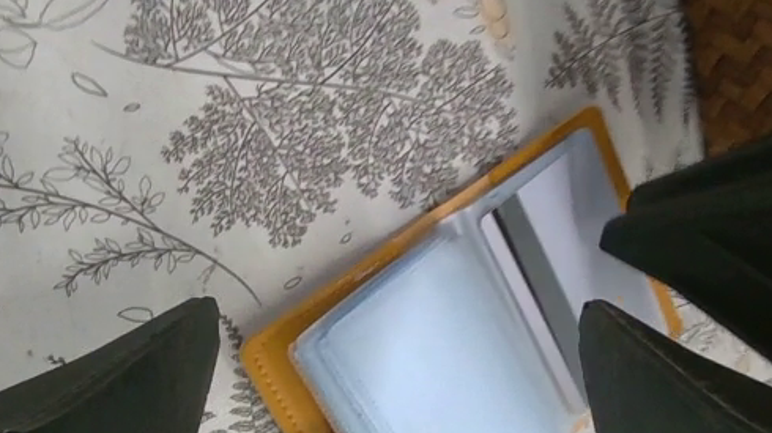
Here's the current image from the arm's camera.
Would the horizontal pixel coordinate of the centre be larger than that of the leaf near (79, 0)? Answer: yes
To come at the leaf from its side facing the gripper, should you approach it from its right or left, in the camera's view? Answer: right
